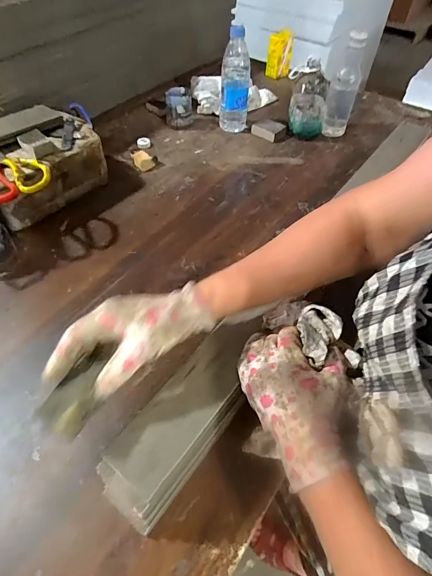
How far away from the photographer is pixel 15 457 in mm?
407

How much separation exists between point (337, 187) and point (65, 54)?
642mm

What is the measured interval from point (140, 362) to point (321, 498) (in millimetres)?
189

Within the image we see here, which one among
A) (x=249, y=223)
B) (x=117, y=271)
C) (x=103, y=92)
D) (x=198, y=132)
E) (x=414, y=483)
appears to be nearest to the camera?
(x=414, y=483)

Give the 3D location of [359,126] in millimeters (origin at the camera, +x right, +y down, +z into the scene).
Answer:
(364, -408, 905)

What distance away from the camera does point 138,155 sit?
0.771 meters

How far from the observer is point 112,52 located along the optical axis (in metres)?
0.869

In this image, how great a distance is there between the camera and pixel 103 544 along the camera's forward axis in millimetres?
359

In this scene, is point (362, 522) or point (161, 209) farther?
point (161, 209)

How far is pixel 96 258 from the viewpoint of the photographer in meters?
0.605

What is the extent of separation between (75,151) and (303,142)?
517mm

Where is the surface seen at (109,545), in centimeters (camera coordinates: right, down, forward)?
(-10.6, 25.8, 35.8)

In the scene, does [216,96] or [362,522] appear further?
[216,96]

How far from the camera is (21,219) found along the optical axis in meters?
0.618

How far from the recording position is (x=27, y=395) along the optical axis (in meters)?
0.457

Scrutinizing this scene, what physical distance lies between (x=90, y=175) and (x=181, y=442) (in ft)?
1.749

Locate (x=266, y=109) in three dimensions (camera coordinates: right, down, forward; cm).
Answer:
(13.4, -47.4, 95.1)

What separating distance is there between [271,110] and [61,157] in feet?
1.893

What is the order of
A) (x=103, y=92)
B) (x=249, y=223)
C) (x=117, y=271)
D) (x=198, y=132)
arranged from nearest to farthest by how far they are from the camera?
(x=117, y=271), (x=249, y=223), (x=198, y=132), (x=103, y=92)

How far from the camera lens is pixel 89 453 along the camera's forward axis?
0.414 metres

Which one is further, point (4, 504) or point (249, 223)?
point (249, 223)

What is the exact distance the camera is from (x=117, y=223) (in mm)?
658

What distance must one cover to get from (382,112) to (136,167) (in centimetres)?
67.7
